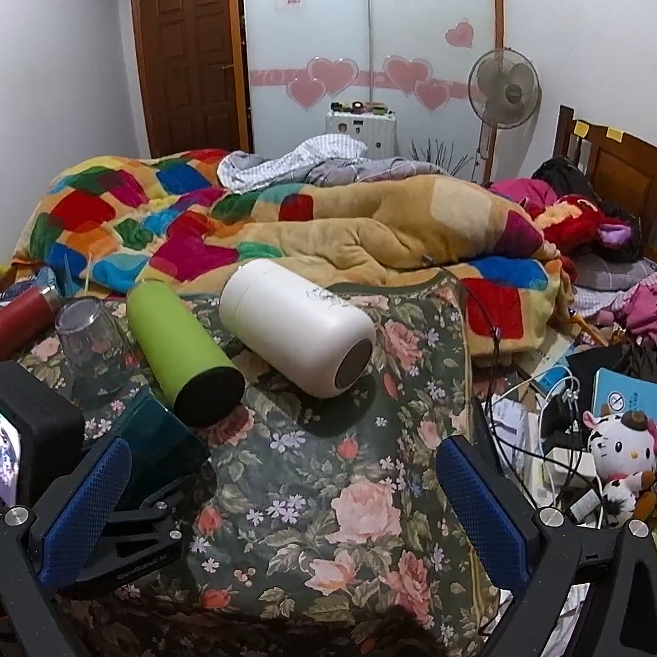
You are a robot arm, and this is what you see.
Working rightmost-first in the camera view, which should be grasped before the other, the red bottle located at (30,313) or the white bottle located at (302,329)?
the white bottle
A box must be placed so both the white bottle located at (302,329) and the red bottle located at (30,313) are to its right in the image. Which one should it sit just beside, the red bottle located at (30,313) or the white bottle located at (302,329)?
the red bottle
